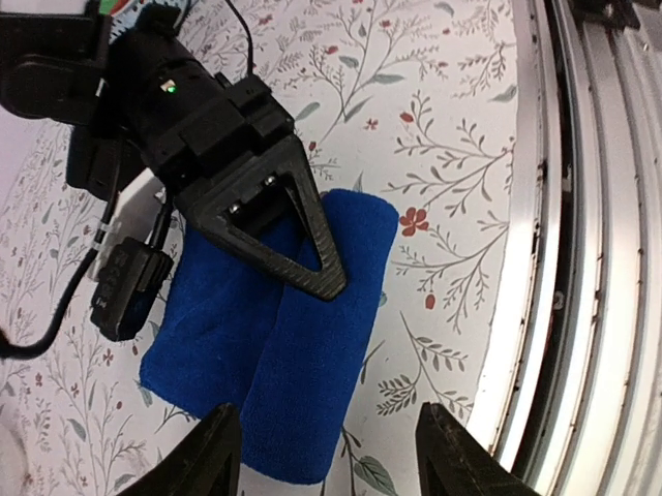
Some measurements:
1. Point (x=190, y=360) is how far from the camera?
20.2 centimetres
2. Point (x=123, y=56) is how far from the camera?
16.3 centimetres
3. Point (x=301, y=463) is how far from the camera?
14.0 centimetres
4. Point (x=480, y=423) is how far from the camera?
15.8 centimetres
5. Point (x=563, y=231) is how far from the camera?
18.3 centimetres
6. Point (x=592, y=155) is how far from the camera?
18.2 centimetres
7. How far does the camera sit from point (x=475, y=56)?
23.4 centimetres
